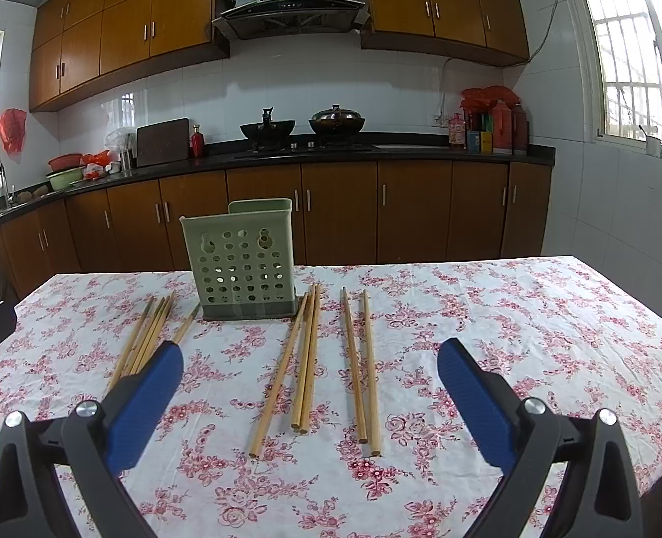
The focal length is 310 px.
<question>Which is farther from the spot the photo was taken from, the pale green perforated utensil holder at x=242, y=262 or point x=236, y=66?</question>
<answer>point x=236, y=66</answer>
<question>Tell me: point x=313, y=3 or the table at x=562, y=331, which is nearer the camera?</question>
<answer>the table at x=562, y=331</answer>
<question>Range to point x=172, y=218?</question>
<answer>1.41 m</answer>
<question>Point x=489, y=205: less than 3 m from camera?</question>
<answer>yes</answer>
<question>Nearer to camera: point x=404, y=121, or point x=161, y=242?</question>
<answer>point x=161, y=242</answer>
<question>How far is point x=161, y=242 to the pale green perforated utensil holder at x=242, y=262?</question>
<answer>1.38 m</answer>
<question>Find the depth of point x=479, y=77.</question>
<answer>1.67 m</answer>
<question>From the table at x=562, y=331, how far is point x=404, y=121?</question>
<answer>1.82 m</answer>
